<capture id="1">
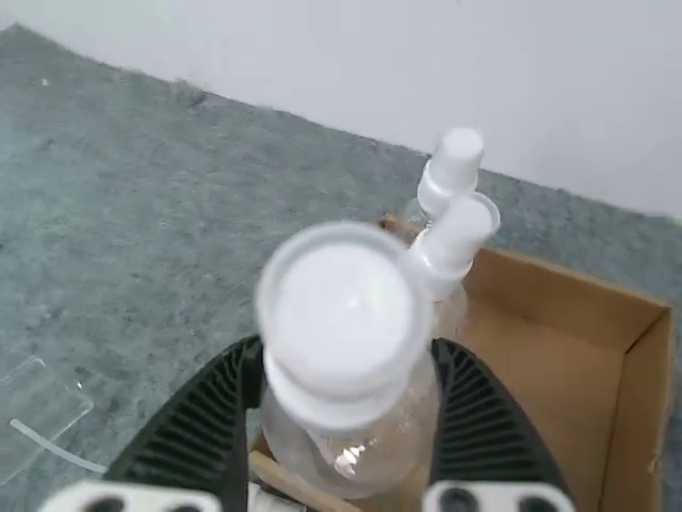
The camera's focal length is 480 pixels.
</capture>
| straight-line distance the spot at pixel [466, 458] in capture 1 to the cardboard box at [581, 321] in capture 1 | 0.222 m |
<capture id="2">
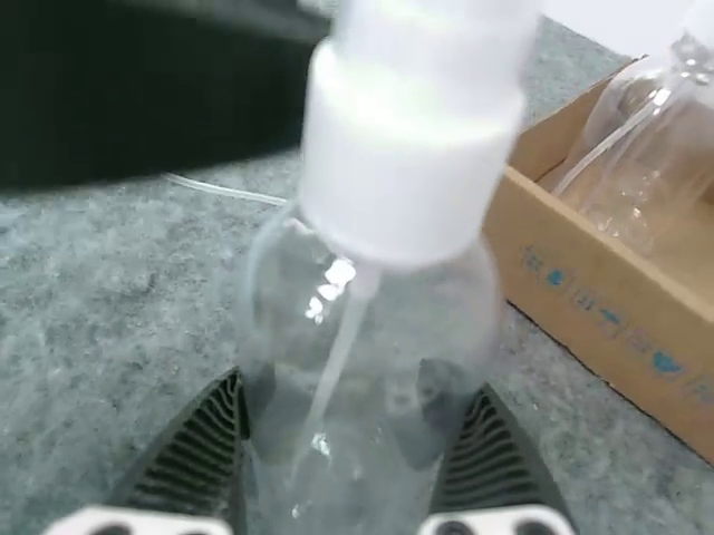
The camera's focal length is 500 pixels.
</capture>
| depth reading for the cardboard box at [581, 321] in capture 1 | 0.277 m |
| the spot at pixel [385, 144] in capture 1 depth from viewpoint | 0.415 m |
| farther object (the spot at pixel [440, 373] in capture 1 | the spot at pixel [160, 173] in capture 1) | the spot at pixel [160, 173] in capture 1 |
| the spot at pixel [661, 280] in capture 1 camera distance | 0.312 m |
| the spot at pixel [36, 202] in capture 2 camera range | 0.214 m |
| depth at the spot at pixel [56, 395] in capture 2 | 0.162 m |
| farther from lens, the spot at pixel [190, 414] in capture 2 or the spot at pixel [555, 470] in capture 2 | the spot at pixel [555, 470] in capture 2 |
